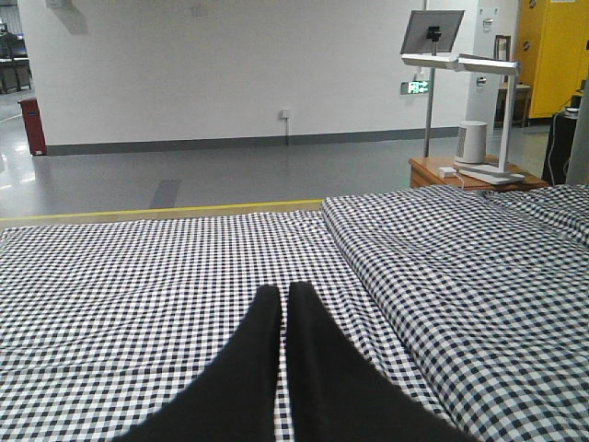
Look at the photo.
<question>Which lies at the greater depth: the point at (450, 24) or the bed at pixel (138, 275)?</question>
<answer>Probably the point at (450, 24).</answer>
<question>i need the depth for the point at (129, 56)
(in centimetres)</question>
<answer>About 431 centimeters.</answer>
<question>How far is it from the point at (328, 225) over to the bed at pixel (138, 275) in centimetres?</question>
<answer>roughly 56 centimeters</answer>
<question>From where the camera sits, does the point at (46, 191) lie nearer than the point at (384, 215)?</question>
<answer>No.</answer>
